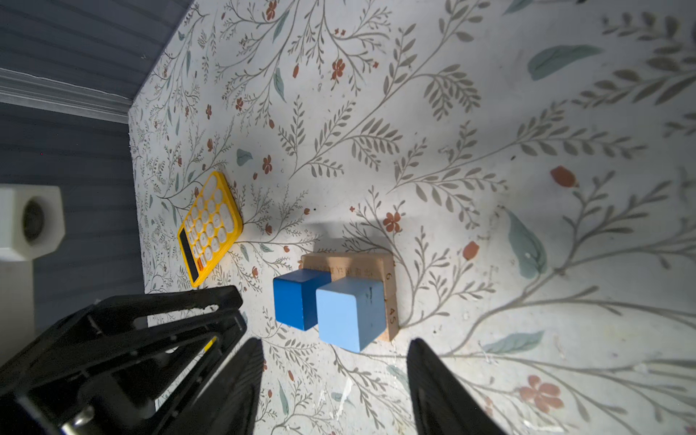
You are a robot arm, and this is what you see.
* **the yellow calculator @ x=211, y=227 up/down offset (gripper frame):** down by 6.2 centimeters
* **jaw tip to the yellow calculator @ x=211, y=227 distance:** 25.5 centimeters
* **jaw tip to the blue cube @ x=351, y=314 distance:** 3.8 centimeters
